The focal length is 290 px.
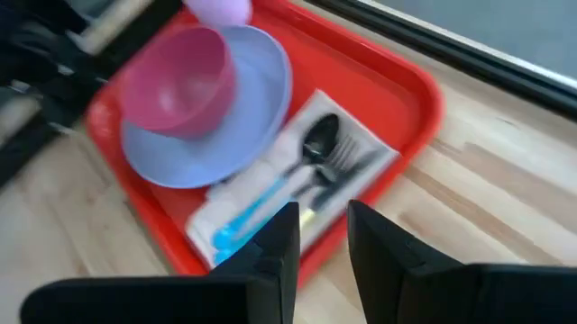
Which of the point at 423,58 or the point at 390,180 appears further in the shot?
the point at 423,58

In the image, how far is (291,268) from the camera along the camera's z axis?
7.8 cm

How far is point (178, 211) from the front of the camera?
0.374 meters

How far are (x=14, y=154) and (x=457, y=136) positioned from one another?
668 mm

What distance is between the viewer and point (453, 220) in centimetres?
28.2

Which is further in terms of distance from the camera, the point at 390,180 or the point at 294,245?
the point at 390,180

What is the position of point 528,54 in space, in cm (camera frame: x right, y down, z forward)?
(25.3, -11.7, 31.3)

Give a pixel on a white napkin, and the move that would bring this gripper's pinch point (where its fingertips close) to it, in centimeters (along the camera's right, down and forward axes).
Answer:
(366,148), offset (6.8, -3.5, 21.2)

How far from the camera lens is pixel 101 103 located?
0.475 m

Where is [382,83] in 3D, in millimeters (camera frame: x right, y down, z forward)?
(108, -98, 358)

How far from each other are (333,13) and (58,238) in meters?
0.515

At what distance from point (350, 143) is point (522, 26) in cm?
23.7

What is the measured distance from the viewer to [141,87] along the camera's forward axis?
0.378 metres

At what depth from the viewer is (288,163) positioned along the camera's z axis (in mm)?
344

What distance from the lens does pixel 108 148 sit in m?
0.437

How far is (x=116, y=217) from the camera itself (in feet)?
1.325

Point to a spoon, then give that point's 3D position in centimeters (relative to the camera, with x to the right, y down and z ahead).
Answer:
(321, 136), at (3.1, -3.0, 33.4)

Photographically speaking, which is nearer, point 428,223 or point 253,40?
point 428,223

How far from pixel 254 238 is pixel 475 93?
339 millimetres
